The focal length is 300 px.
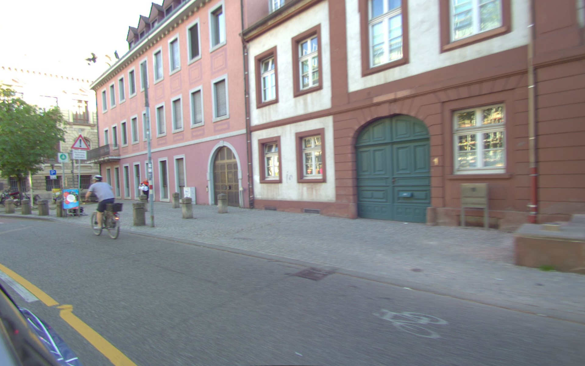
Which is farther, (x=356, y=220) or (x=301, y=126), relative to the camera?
(x=301, y=126)

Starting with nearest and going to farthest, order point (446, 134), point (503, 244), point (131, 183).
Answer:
point (503, 244), point (446, 134), point (131, 183)

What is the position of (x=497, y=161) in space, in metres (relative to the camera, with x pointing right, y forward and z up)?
(5.23, 7.58, 0.50)

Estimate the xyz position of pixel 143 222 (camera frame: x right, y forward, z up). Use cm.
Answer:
(-507, 1065, -138)

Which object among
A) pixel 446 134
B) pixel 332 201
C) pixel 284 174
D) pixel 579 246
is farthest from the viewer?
pixel 284 174

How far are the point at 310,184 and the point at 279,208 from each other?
2.03 m

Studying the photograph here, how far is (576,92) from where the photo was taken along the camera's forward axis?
611 cm

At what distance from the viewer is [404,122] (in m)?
9.17

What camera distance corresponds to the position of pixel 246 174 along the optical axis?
14572mm

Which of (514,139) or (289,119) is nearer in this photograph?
(514,139)

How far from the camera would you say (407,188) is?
9.15 meters

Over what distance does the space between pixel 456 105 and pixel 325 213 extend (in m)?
5.37

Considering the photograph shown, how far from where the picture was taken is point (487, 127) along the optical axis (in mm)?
7603

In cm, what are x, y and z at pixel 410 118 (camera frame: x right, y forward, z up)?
(363, 901, 184)

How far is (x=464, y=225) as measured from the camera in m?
7.84

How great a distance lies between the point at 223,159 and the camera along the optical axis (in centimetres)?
1626

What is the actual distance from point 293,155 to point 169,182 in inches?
450

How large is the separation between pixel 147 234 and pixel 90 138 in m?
38.6

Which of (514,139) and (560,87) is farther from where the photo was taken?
(514,139)

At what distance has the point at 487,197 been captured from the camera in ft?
23.6

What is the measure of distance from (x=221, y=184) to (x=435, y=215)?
36.9ft

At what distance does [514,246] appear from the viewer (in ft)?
19.1

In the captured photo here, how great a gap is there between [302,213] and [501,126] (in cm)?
701
